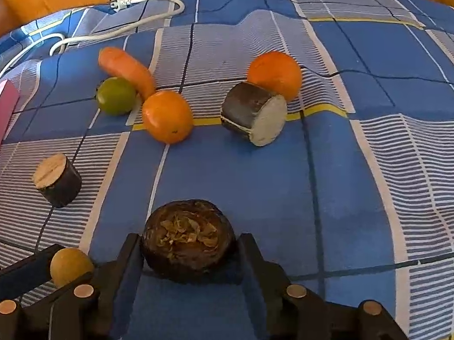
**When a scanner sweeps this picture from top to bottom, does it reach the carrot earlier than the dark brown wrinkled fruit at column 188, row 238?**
yes

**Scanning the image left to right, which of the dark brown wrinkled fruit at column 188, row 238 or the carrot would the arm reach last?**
the dark brown wrinkled fruit

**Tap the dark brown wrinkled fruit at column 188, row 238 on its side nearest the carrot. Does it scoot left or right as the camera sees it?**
right

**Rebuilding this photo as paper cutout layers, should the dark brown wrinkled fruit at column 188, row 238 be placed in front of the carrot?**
yes

